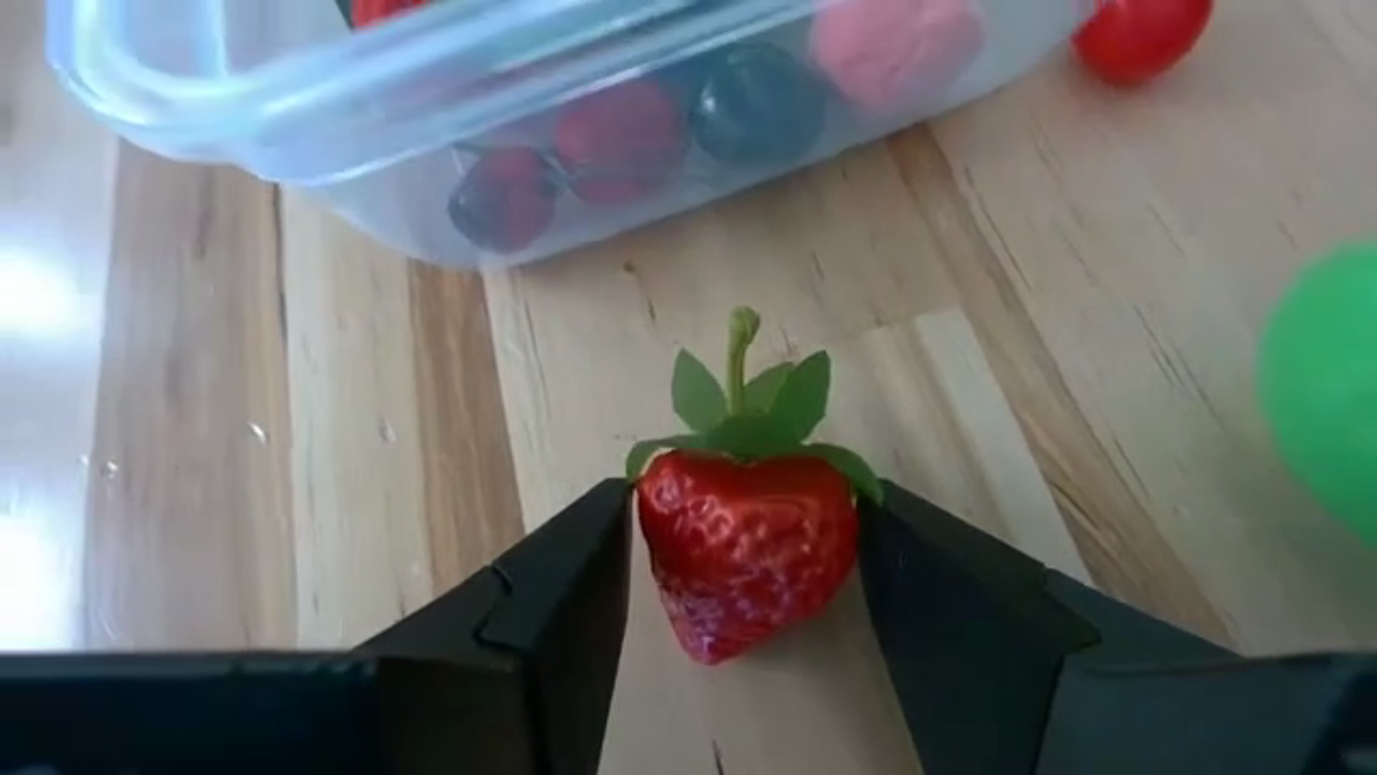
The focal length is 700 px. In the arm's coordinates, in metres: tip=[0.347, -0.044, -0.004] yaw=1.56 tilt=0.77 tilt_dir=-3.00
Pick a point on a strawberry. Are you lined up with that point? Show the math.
Strawberry: pixel (745, 545)
Where the gripper would land, going straight down: (758, 516)
Gap right in the image ≈ -0.001 m
Gap up in the image ≈ -0.007 m
Image right, in the arm's axes = (cos(yaw), sin(yaw)) = (cos(1.56), sin(1.56)) = (0.011, 1.000)
Image up, in the arm's axes = (-sin(yaw), cos(yaw)) = (-1.000, 0.011)
Move = gap right * image right + gap up * image up = -0.001 * (0.011, 1.000) + (-0.007) * (-1.000, 0.011) = (0.007, -0.001) m
New position = tip + move = (0.347, -0.044) + (0.007, -0.001) = (0.354, -0.045) m
Distance to move = sqrt(0.007^2 + (-0.001)^2) = 0.007 m
Lined up (within 0.02 m)? 0.007 < 0.02, so yes
